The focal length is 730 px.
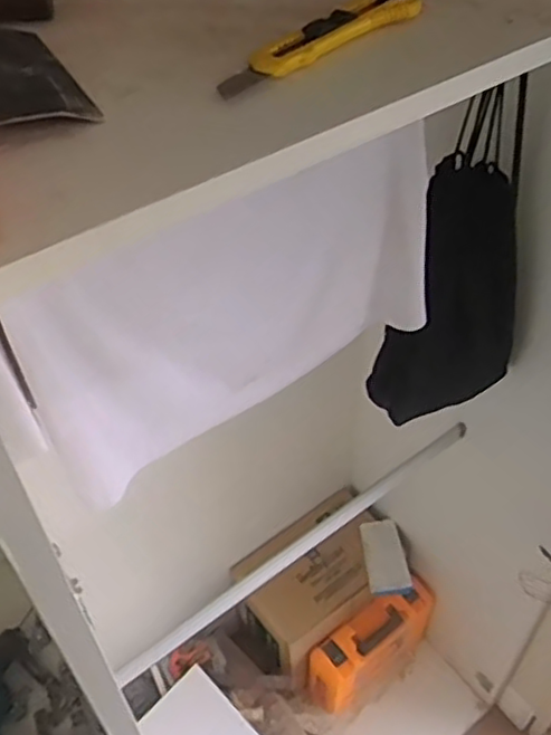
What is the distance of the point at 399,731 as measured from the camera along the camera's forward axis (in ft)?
6.103

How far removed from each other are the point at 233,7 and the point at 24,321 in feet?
0.940

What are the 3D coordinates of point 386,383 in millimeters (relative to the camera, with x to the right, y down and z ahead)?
(164, 24, 1090)

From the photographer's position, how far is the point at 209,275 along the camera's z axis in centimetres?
73.0

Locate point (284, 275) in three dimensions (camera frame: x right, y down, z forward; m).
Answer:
(0.010, -0.099, 0.787)

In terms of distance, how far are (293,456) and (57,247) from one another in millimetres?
1556

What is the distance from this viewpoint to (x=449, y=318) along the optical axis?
3.419ft

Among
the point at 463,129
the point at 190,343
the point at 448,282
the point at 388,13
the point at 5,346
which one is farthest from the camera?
the point at 448,282

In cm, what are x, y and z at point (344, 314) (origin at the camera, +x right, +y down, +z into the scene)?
(8.3, -6.4, 87.3)

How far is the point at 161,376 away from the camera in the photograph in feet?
2.438

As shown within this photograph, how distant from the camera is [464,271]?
1010mm

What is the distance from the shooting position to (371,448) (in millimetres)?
1874

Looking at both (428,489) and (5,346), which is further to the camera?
(428,489)

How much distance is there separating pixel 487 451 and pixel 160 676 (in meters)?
0.934

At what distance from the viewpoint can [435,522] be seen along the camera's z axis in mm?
1667

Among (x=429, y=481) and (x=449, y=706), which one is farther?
(x=449, y=706)

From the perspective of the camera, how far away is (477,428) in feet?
4.480

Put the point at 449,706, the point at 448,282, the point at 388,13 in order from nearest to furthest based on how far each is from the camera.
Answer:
the point at 388,13 < the point at 448,282 < the point at 449,706

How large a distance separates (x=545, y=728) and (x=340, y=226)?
156.5 cm

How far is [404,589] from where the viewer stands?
177.6 cm

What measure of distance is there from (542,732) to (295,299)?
1513mm

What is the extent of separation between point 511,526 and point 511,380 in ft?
1.152

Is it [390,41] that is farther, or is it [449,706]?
[449,706]
